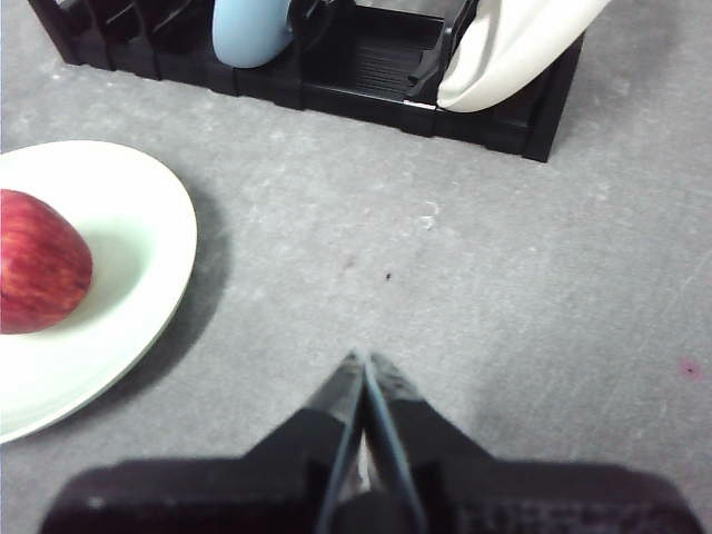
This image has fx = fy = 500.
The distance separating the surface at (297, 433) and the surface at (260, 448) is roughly 0.8cm.
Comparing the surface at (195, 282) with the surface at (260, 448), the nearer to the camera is the surface at (260, 448).
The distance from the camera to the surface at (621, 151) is 32.8cm.
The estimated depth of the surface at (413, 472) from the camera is 7.4cm.
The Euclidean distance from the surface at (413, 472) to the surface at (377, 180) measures 26.9cm.
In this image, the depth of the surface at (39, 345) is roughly 27.2cm.
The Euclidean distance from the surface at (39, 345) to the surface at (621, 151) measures 36.7cm.
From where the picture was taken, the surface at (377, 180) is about 32.9cm away.
